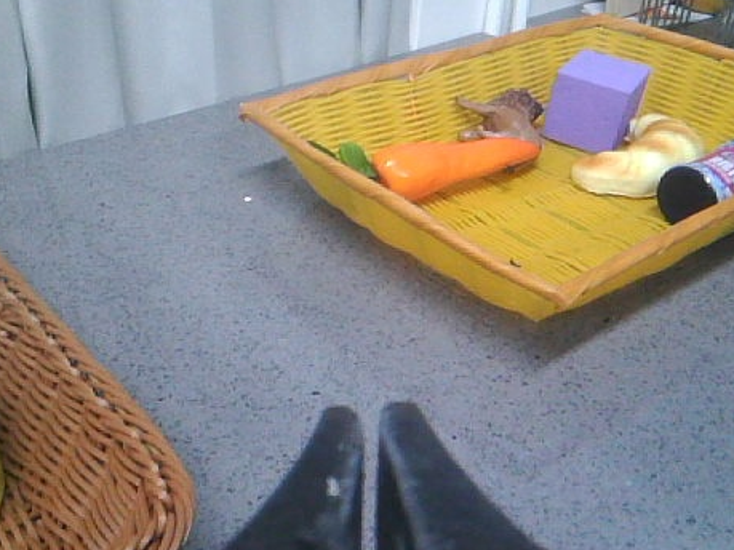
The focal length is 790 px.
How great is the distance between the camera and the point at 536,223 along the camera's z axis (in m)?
0.546

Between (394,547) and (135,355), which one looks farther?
(135,355)

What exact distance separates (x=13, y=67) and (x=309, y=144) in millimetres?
232

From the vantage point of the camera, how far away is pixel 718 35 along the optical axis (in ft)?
3.112

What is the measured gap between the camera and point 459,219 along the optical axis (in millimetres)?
543

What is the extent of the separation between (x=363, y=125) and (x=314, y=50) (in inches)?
8.64

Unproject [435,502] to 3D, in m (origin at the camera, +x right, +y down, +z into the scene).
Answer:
(0.007, 0.024, 0.084)

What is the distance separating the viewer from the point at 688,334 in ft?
1.544

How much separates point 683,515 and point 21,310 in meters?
0.306

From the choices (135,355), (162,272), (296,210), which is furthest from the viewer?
(296,210)

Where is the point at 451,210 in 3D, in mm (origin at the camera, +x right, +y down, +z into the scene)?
(60, -46, 555)

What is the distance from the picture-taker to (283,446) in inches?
14.79

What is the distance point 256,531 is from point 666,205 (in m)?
0.521

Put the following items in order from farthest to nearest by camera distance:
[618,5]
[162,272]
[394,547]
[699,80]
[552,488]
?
[618,5], [699,80], [162,272], [552,488], [394,547]

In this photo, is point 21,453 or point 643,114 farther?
point 643,114

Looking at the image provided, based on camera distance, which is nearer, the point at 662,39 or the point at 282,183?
the point at 282,183

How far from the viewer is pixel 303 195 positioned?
22.64 inches

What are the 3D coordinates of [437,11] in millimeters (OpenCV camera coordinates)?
(76, -284, 853)

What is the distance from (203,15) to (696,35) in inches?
24.03

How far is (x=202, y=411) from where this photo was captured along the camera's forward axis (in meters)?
0.391

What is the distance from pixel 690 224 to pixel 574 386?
115 mm

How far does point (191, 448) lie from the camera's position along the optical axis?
370mm

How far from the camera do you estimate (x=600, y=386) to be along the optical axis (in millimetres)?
427
